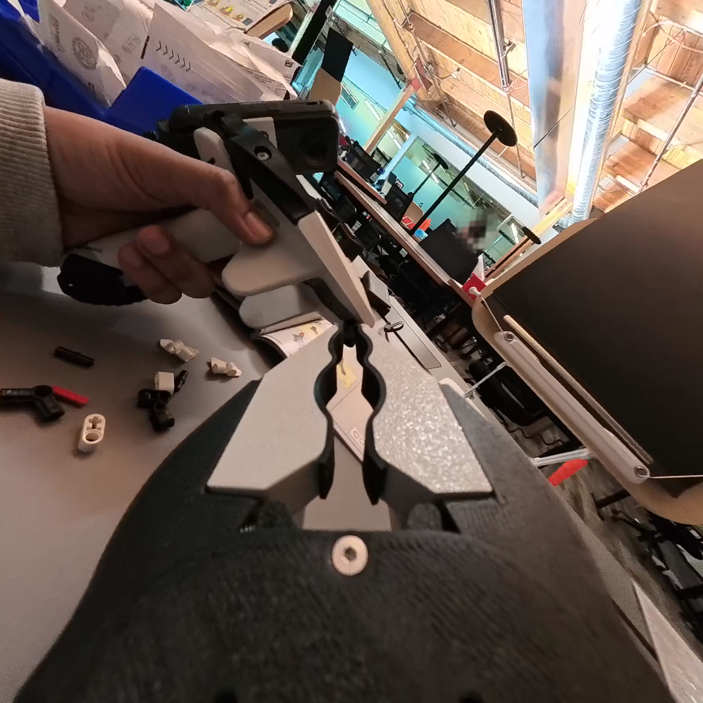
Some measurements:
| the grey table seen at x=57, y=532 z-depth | 11.3 cm. |
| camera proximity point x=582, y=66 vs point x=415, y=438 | Point x=415, y=438. |
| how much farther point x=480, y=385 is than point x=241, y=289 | 190.4 cm. |
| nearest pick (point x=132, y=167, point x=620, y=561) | Point x=132, y=167. |
